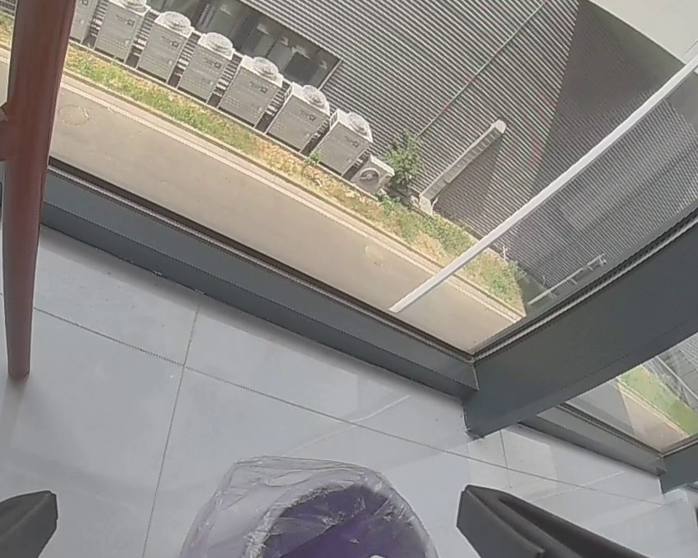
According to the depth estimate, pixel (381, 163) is 61.4 cm from the camera.
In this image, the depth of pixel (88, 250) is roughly 57.6 cm.
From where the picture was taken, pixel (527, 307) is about 88.1 cm away.
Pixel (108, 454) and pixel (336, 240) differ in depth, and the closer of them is pixel (108, 454).
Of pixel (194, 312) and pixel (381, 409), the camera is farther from pixel (381, 409).
